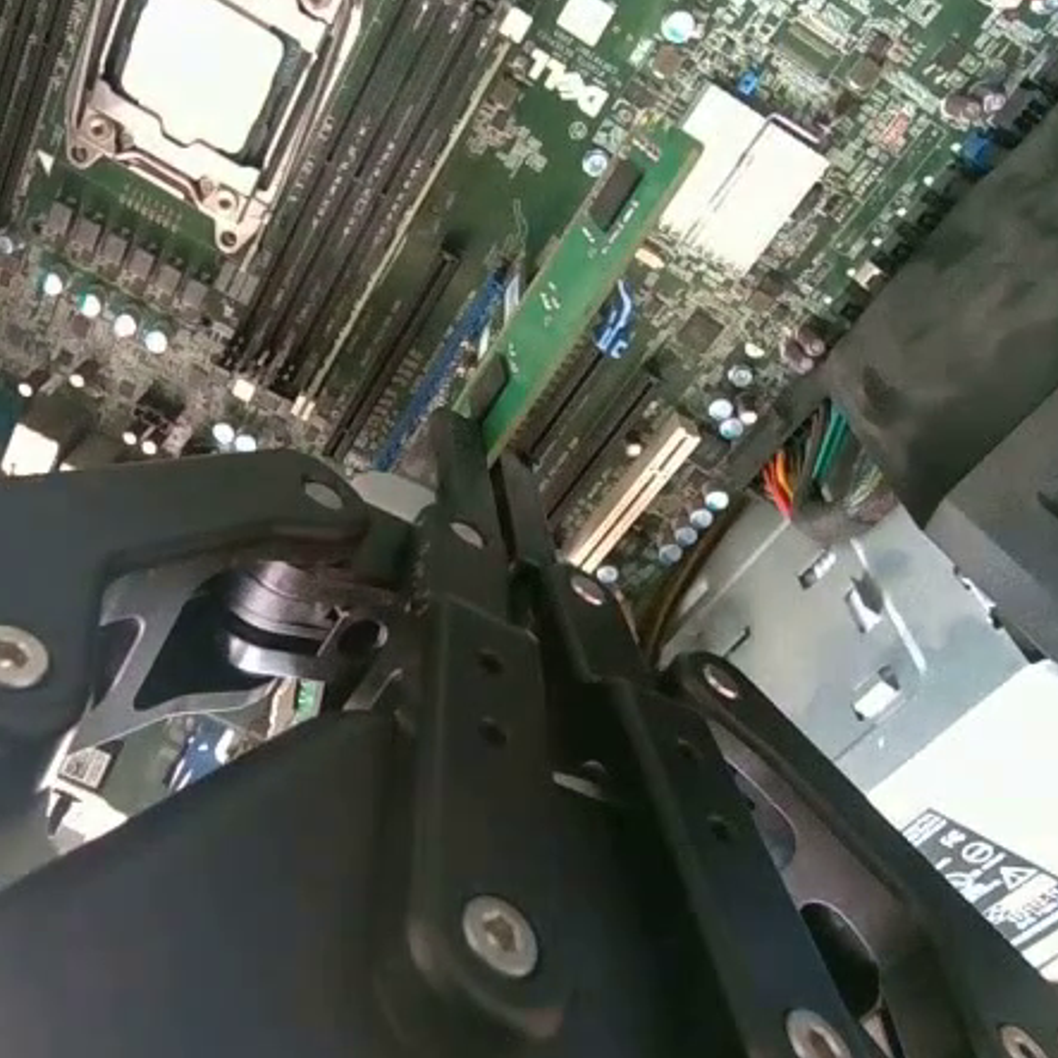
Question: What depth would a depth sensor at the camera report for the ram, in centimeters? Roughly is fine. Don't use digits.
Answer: Sixteen centimetres.

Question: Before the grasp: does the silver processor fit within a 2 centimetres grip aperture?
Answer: No.

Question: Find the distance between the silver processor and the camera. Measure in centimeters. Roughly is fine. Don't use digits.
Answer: Twenty-nine centimetres.

